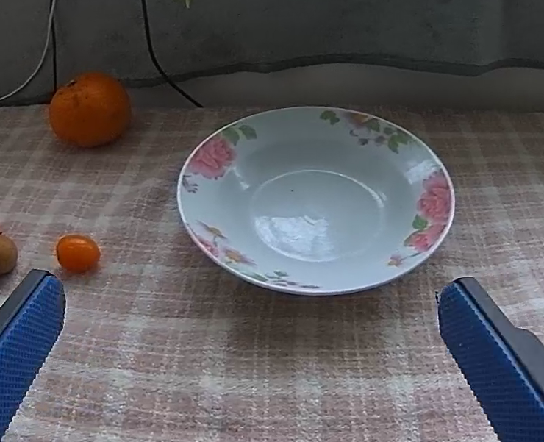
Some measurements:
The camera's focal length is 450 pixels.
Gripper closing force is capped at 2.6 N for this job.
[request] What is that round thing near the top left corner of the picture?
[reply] It is an orange-coloured citrus fruit, like an orange or a mandarin.
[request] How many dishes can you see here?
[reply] There is one dish.
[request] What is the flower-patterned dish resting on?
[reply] It is resting on a checked cloth.
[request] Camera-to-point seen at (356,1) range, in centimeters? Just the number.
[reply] 36.3
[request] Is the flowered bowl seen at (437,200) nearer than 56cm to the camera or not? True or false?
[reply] true
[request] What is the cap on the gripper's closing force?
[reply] 2.6 N
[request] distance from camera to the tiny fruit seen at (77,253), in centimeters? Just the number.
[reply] 27.0
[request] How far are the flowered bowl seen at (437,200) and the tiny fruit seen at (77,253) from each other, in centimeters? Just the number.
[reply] 23.3
